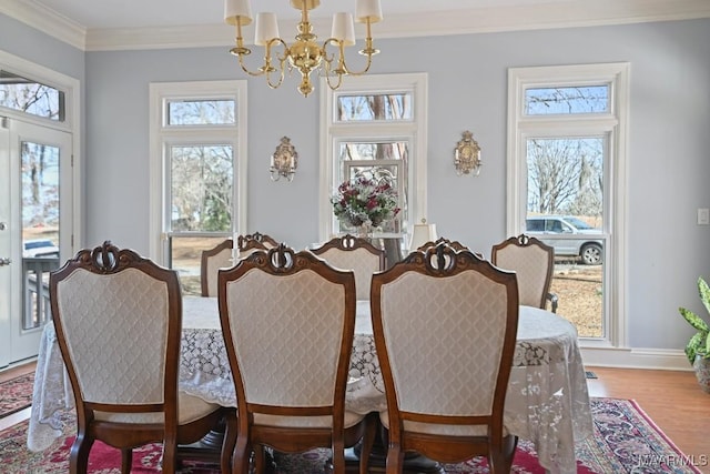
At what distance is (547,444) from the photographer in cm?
192

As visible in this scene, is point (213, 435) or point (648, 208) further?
point (648, 208)

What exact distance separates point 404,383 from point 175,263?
3.68 m

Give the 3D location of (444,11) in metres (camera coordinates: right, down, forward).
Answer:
(0.74, -1.87, 4.42)

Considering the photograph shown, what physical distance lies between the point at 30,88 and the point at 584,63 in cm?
454

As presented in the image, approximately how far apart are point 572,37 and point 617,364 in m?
2.68

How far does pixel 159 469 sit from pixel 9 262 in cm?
257

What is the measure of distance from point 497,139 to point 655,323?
6.39 feet

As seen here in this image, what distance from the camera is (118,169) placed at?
4984 millimetres

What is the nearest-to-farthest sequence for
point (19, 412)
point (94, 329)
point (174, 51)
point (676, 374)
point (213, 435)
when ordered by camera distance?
point (94, 329), point (213, 435), point (19, 412), point (676, 374), point (174, 51)

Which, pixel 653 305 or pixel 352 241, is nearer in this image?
pixel 352 241

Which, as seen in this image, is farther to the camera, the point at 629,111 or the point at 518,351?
the point at 629,111

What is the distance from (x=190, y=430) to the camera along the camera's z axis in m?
2.01

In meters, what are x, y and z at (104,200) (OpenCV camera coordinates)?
(-2.36, -0.35, 5.01)

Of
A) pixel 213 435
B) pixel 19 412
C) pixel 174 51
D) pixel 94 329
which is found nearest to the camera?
pixel 94 329

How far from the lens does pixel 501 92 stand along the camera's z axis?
4438 mm

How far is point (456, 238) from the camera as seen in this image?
454cm

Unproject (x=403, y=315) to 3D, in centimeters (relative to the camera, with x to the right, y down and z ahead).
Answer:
(16, 27, 179)

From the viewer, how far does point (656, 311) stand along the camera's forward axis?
4.26m

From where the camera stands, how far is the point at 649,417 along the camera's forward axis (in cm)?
315

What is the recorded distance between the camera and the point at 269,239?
4156 millimetres

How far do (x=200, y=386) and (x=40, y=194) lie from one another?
3.23 m

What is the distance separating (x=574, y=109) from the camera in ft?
14.4
